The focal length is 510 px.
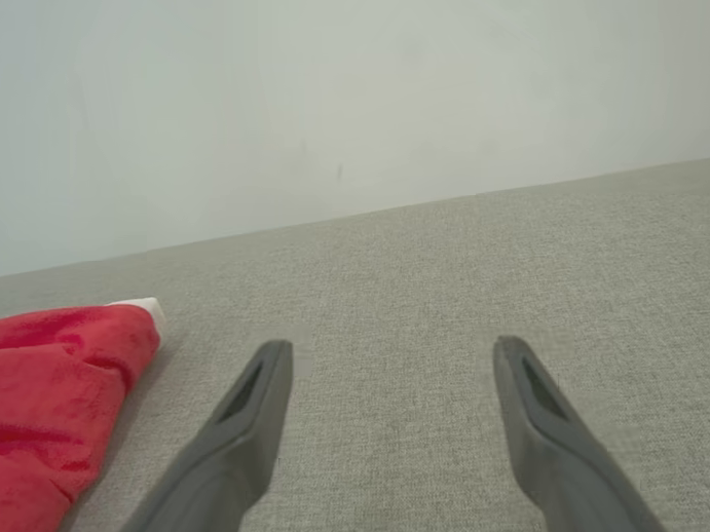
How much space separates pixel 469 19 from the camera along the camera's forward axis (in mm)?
537

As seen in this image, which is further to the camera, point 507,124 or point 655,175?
point 507,124

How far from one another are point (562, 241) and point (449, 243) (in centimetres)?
7.5

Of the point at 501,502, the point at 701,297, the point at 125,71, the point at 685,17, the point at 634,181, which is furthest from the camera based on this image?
the point at 125,71

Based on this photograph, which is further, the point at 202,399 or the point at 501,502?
the point at 202,399

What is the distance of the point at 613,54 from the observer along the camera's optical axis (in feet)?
1.719

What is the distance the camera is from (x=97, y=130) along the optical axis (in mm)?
653

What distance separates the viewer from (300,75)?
58.9cm

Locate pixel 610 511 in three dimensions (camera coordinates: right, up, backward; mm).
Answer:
(36, -34, -63)

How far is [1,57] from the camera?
635mm

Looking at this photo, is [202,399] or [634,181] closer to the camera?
[202,399]

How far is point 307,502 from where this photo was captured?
18.8cm

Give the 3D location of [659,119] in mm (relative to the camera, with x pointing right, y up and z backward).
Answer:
(331, 161, -540)

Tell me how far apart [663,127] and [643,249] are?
341 millimetres

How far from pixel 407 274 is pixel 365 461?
0.477 ft

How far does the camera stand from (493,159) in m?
0.588

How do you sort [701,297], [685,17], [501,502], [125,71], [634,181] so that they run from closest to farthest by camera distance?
[501,502], [701,297], [634,181], [685,17], [125,71]

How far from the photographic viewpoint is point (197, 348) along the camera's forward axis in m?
0.302

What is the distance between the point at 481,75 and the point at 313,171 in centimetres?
21.6

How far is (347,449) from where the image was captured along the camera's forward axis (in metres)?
0.205

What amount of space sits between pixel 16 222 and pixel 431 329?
2.206 feet

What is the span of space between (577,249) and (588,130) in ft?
1.042

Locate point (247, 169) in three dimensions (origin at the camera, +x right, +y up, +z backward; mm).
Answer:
(-125, 112, -643)
